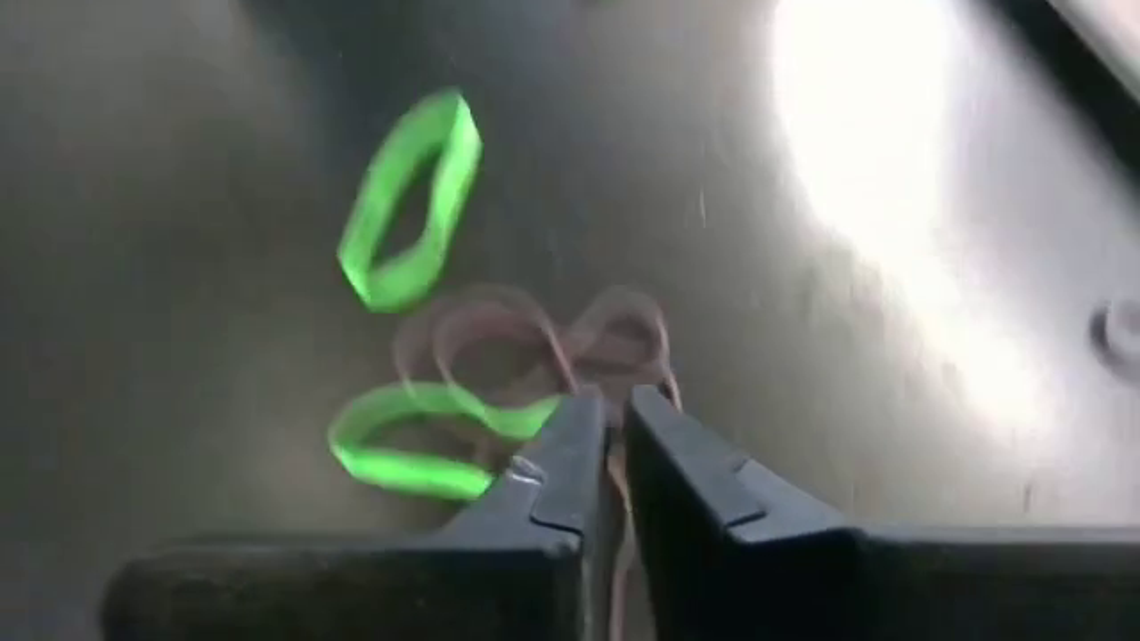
Measured across, the green strip at (433,130) comes to 3.5cm.
In camera coordinates, the green strip at (433,130) has a depth of 21.1cm.
